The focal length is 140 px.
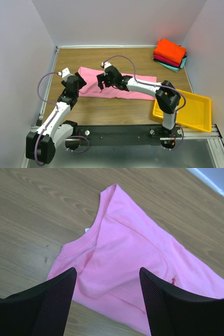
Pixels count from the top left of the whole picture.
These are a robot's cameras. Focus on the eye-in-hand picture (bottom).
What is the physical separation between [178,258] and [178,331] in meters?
0.30

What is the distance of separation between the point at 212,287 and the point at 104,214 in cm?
35.2

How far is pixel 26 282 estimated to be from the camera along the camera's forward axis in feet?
0.76

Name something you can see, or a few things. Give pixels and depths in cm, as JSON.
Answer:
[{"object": "pink t-shirt", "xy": [129, 248], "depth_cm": 29.8}]

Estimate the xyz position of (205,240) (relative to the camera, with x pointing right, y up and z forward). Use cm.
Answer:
(27.5, 3.8, 40.4)

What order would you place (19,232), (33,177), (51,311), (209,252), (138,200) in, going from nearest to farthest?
(51,311)
(19,232)
(33,177)
(138,200)
(209,252)

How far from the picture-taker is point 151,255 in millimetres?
305

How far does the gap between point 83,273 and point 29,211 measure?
155 mm

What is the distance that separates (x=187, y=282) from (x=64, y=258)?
301 mm

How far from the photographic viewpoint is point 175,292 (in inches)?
3.15

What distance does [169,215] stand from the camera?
374 millimetres

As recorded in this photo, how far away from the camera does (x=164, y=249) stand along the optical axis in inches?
12.67

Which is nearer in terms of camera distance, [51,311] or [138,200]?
[51,311]

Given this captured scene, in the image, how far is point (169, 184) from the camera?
15.69 inches

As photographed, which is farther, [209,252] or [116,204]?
[209,252]

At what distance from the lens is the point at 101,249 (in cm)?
27.9

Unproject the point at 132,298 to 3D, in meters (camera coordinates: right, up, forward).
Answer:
(0.040, -0.094, 0.283)

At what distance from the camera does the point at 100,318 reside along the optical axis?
26.2 centimetres
